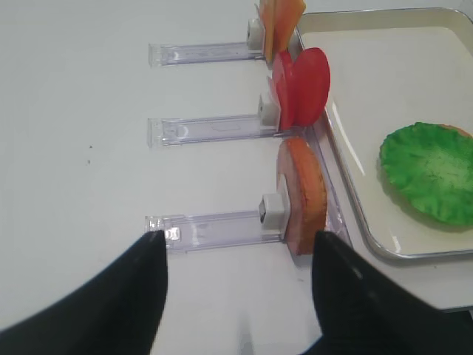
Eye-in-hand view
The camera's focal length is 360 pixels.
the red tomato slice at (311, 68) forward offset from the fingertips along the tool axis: 27.1 cm.
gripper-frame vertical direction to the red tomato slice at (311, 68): Up.
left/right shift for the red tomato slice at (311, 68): Right by 7.6 cm.
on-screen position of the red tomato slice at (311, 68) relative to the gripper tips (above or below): Above.
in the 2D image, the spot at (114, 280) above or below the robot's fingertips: Below.
